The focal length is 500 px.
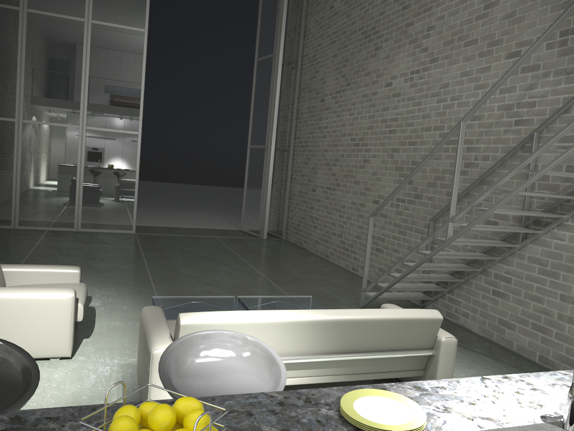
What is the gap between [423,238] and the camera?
637 cm

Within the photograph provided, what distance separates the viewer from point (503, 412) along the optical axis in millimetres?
1374

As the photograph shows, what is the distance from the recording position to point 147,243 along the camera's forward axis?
9.04 metres

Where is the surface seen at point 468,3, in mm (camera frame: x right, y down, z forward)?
(2120, -2473, 5795)

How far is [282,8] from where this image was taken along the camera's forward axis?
413 inches

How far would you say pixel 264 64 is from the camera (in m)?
11.1

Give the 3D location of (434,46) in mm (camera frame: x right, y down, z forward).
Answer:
(1892, -2165, 6369)

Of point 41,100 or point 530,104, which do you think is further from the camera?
point 41,100

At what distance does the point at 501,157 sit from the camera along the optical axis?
5186 mm

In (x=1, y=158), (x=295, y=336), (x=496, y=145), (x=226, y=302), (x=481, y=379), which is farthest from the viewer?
(x=1, y=158)

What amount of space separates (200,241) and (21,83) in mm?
4357

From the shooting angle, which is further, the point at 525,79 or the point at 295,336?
the point at 525,79

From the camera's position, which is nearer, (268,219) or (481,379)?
(481,379)

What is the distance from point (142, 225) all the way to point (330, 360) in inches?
352

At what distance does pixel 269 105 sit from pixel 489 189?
7.37 metres

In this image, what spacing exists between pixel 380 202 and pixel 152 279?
11.3ft

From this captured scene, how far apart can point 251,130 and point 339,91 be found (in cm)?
313

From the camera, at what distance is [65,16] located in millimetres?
9169

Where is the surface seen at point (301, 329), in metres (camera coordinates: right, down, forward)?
(0.09, 0.70, 3.08)

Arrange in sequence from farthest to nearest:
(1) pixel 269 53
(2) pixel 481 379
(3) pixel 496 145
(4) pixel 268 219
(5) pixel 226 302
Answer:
1. (4) pixel 268 219
2. (1) pixel 269 53
3. (3) pixel 496 145
4. (5) pixel 226 302
5. (2) pixel 481 379

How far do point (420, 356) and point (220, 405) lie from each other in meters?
2.55

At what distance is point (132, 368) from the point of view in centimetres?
372

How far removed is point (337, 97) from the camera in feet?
29.6
